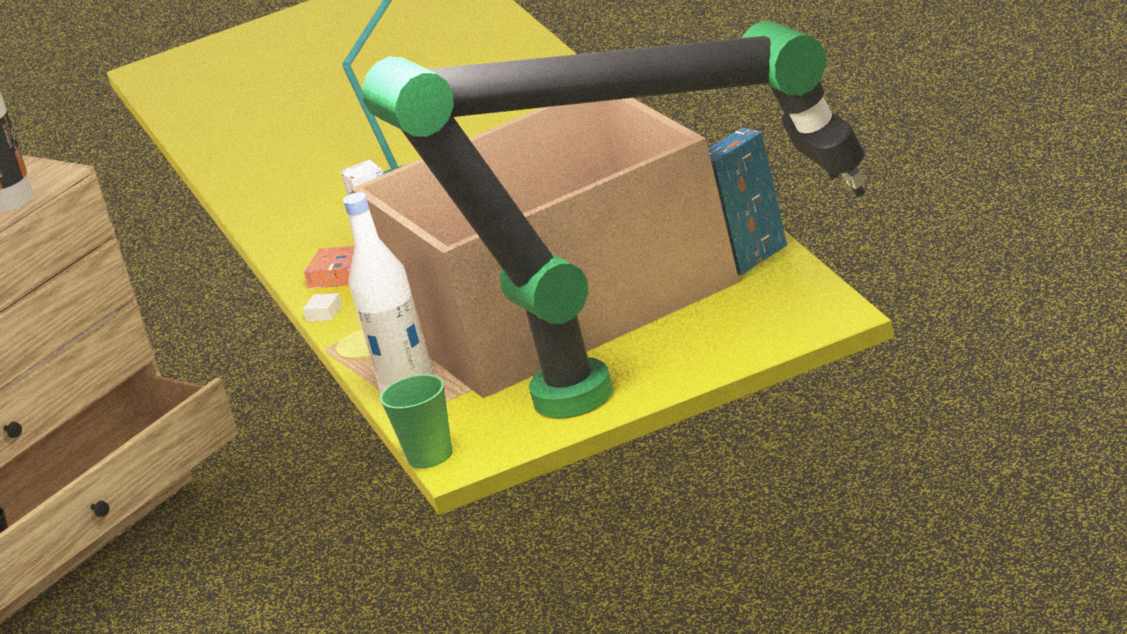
Input: Does the gap between the lens and the bottle at (x=384, y=302) exceed 7.7 m? (yes/no)
Output: no
Input: Does the gap between the lens and the block at (x=322, y=307) exceed 2.4 m? (yes/no)
Output: yes
Input: Does the gap between the lens and the surface at (x=539, y=411) exceed 10 m? (yes/no)
Output: no
Input: Does the gap between the lens and the box at (x=747, y=198) exceed 6.2 m? (yes/no)
Output: no
Input: Does the gap between the lens and the cup at (x=419, y=419) exceed 2 m? (yes/no)
Output: yes
Input: Does the gap between the lens and the surface at (x=660, y=99) exceed 17 m? (yes/no)
Output: no
Input: What is the direct line distance between the bottle at (x=384, y=302) and the box at (x=747, y=198)? A rough figure will do.
Output: about 0.5 m
Input: What's the distance to the surface at (x=666, y=71) from the camera position? A rough figure will do.
Output: about 4.5 m
